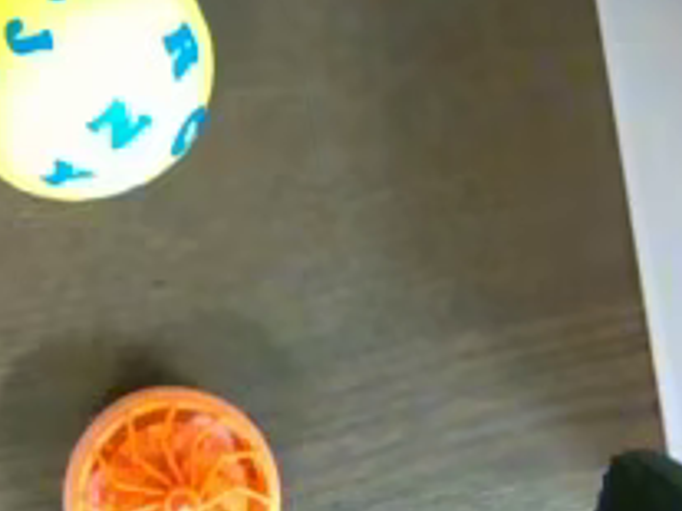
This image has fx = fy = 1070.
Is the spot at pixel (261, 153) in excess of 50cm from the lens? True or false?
false

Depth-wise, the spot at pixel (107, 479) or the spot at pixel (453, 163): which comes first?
the spot at pixel (107, 479)

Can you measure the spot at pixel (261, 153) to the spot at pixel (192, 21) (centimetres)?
6.4cm

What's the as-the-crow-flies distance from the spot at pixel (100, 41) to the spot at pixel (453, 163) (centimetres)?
12.4cm

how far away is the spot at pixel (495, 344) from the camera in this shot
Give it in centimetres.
31.4cm

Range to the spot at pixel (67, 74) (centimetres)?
22.2cm

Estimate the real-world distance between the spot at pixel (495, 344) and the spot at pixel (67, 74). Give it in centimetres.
14.8cm

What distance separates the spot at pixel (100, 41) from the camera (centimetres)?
22.3cm

